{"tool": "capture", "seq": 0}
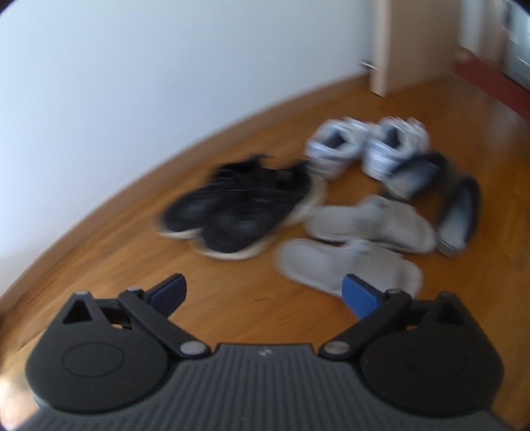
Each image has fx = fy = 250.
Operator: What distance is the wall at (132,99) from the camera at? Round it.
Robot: around 43 cm
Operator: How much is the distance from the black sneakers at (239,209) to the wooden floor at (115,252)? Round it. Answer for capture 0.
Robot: around 32 cm
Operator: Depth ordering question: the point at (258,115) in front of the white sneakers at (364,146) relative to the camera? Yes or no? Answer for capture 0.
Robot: no
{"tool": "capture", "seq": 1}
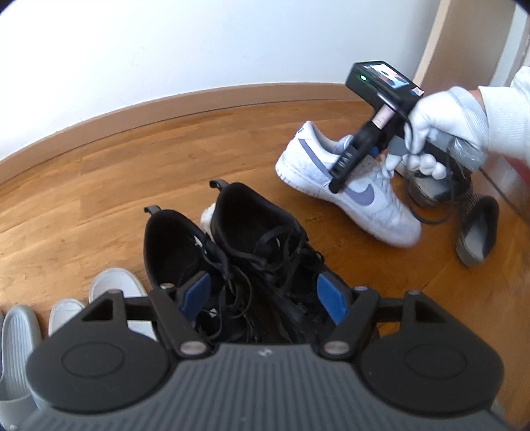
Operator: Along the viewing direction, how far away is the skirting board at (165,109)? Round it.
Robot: around 53 cm
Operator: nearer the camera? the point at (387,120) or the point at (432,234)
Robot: the point at (387,120)
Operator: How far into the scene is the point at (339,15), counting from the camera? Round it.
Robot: around 48 cm
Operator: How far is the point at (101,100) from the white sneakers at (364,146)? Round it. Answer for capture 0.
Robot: around 58 cm
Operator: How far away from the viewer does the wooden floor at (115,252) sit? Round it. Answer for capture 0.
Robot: around 48 cm
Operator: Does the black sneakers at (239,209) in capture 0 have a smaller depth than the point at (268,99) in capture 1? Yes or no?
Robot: yes
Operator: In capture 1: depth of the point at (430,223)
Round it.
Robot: around 44 cm
